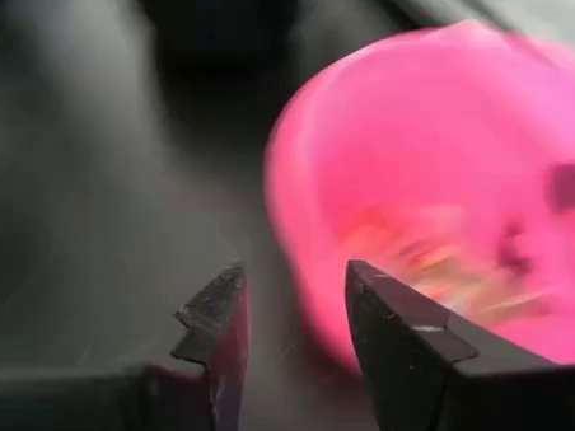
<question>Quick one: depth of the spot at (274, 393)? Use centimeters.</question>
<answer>21.9 cm.</answer>
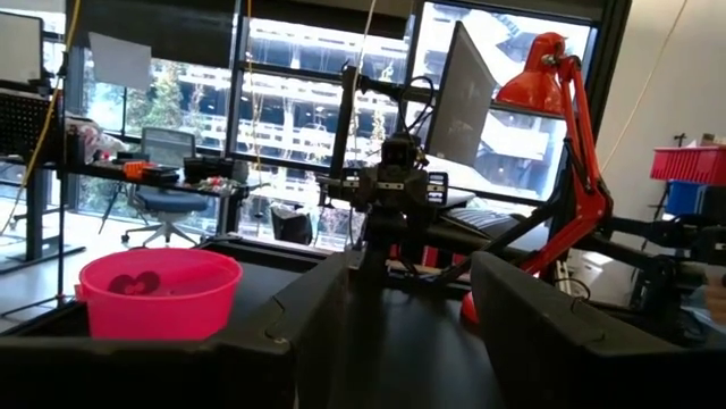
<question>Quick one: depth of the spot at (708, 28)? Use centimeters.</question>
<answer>278.9 cm.</answer>
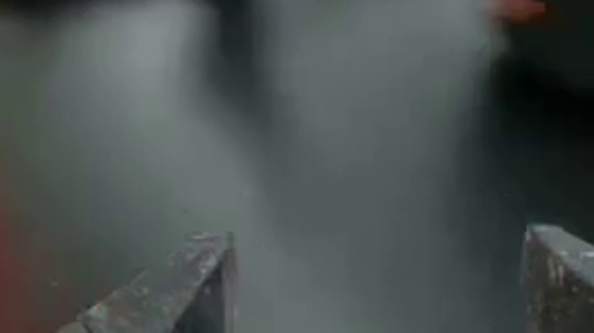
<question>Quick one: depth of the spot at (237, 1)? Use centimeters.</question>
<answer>54.1 cm.</answer>
